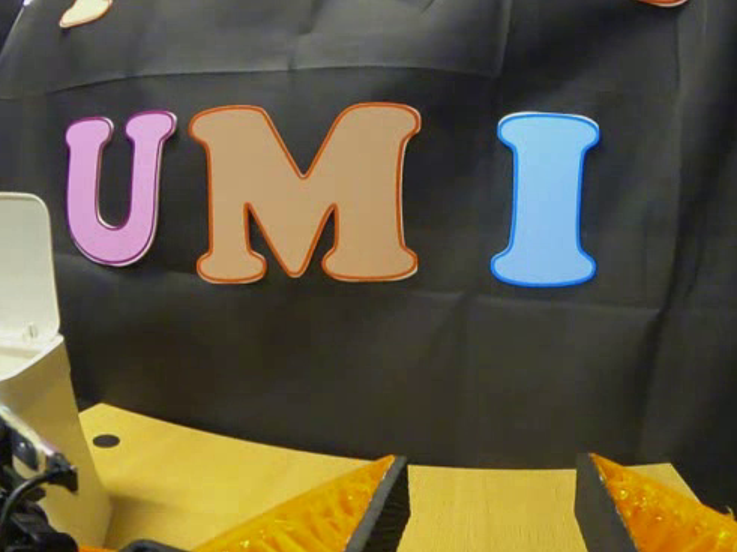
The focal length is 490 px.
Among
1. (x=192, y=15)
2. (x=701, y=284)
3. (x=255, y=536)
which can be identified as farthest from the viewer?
(x=192, y=15)

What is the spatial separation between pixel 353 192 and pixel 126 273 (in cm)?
45.6

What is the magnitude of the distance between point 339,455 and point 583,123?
722 millimetres

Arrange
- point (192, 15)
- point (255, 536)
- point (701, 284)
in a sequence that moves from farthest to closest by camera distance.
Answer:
point (192, 15)
point (701, 284)
point (255, 536)

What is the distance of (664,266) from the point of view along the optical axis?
0.634 meters

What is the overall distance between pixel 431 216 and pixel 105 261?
608mm

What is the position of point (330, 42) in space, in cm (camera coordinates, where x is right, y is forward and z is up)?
(-8.0, 71.9, 42.2)

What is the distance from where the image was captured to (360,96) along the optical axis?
712 millimetres

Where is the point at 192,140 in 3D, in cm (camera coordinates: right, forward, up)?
(-30.9, 78.0, 25.6)

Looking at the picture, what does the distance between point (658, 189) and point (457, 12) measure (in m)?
0.441

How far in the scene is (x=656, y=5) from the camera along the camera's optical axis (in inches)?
23.68

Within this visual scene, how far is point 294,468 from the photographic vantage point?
745mm

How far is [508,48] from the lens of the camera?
65.6 centimetres

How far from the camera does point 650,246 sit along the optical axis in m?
0.641

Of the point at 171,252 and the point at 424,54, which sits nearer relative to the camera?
the point at 424,54

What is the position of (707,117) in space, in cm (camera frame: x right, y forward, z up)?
(49.8, 58.6, 28.4)

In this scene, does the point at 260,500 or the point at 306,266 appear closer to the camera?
the point at 260,500

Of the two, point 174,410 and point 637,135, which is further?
point 174,410

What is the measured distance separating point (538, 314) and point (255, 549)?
66.2cm

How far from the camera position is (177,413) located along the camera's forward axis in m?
0.857

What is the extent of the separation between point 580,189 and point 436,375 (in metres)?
0.386

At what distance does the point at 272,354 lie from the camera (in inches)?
31.30

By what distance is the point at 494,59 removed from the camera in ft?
2.178
